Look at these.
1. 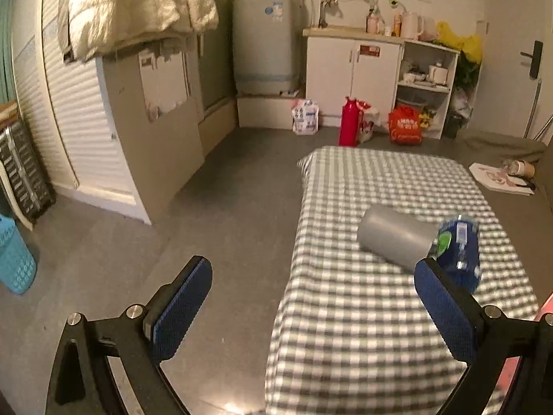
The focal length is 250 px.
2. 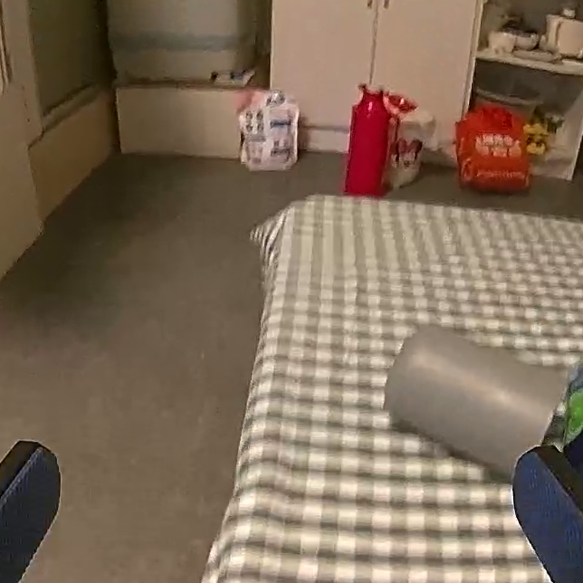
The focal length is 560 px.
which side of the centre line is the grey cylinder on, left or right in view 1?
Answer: Right
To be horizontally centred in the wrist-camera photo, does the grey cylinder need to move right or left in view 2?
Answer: Left
